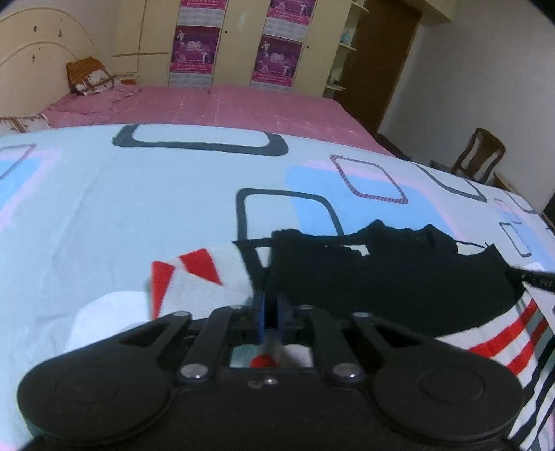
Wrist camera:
Q1. Compute the depth of the patterned bed sheet at pixel (138, 215) in camera coordinates. No need to be exact.
A1. 0.2 meters

Q2. What distance separates the spot at (148, 82) from the camera?
A: 1.0 meters B: 6.5 meters C: 1.8 meters D: 3.4 meters
A2. C: 1.8 meters

Q3. Depth comparison between the spot at (107, 54) and the spot at (453, 140): which is farther?
A: the spot at (107, 54) B: the spot at (453, 140)
A3. B: the spot at (453, 140)

Q4. Estimate how far from the lens the spot at (374, 225) is.
A: 0.3 meters B: 0.2 meters
A4. A: 0.3 meters

Q5. Checking: how far is the spot at (453, 140) from the spot at (107, 54)?
A: 1.9 meters B: 3.4 meters C: 6.3 meters
A5. B: 3.4 meters

